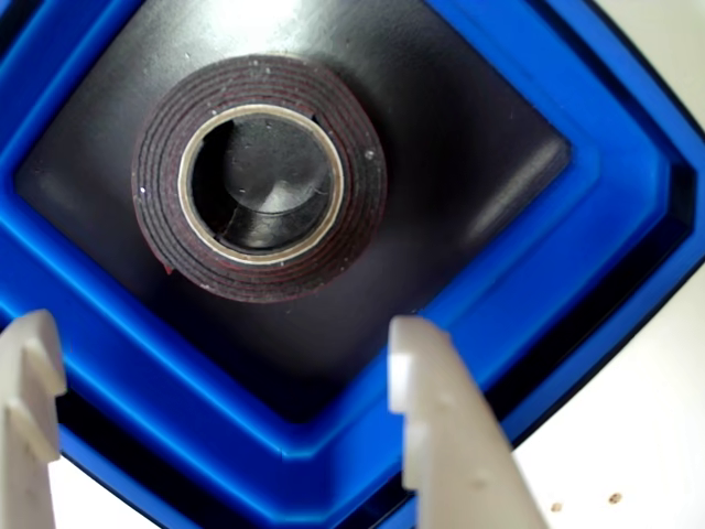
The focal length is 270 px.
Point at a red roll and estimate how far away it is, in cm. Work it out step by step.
Position in the image: (364, 211)
Edges: (259, 55), (259, 302)
Apparent span = 302 − 55 = 247 px
Actual span ≈ 11.4 cm
Distance from the camera = focal length × actual span ÷ apparent span = 270 × 11.4 ÷ 247 = 12.5 cm
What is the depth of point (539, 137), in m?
0.147
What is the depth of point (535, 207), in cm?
15.1
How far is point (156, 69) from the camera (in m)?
0.139
